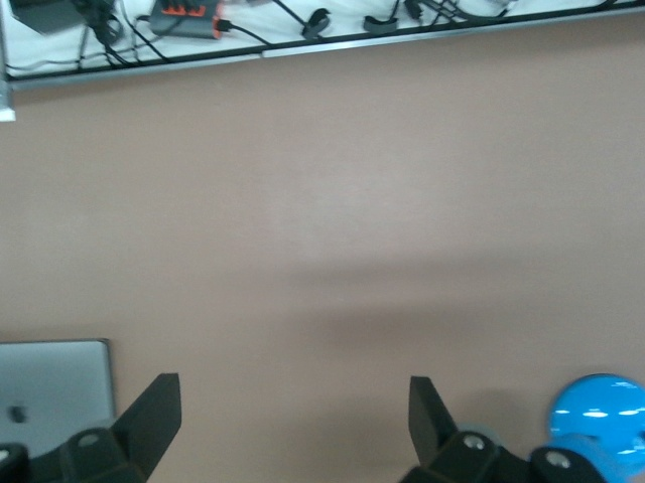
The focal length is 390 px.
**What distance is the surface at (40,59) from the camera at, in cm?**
approximately 56.9 centimeters

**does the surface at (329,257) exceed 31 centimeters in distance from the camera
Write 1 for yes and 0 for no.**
1

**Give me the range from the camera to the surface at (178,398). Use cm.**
approximately 14.9 centimeters

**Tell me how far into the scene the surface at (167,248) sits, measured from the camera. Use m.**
approximately 0.570 meters

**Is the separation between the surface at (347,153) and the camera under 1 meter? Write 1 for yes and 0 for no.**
1

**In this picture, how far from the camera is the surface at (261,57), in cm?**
approximately 54.4 centimeters

